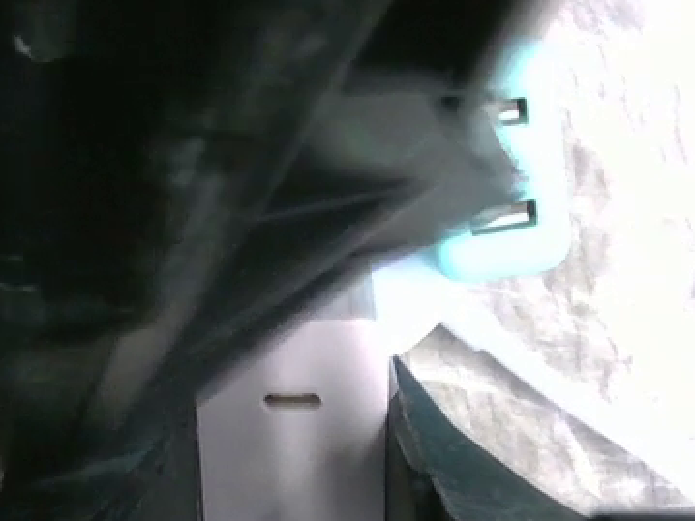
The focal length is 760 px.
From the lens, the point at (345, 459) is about five inches away.
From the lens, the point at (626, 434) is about nine inches away.
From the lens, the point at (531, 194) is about five inches away.
